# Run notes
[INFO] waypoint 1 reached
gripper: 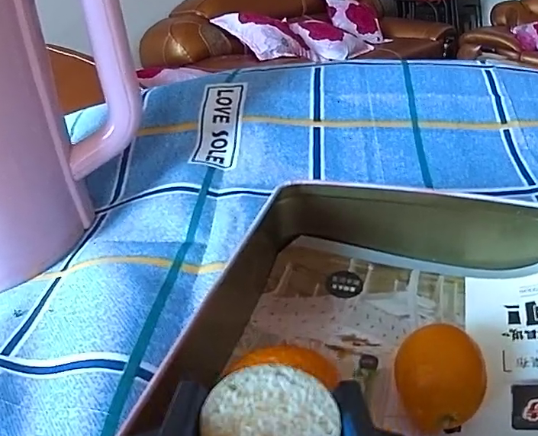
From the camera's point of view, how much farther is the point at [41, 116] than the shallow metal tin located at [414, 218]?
About 35 mm
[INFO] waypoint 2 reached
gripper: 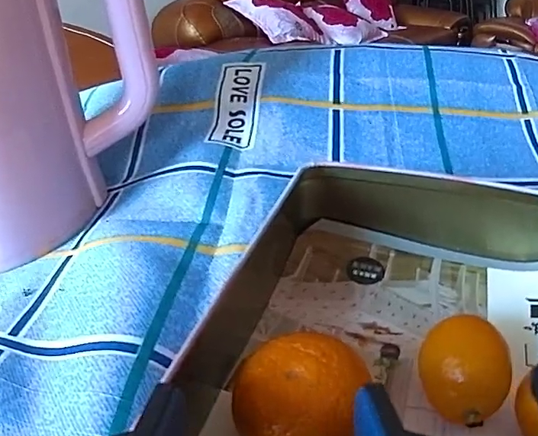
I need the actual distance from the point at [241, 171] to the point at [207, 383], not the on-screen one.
About 186 mm
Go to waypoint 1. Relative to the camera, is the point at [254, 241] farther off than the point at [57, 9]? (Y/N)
N
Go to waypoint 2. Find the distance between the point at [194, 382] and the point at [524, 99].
About 342 mm
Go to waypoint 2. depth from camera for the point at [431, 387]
About 141 mm
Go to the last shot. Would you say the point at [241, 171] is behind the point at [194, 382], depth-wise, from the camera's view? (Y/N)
Y
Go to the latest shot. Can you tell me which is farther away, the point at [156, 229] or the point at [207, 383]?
The point at [156, 229]
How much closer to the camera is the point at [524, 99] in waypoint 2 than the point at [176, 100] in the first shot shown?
55 mm
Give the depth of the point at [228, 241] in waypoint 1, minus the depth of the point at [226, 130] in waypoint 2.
-78 mm
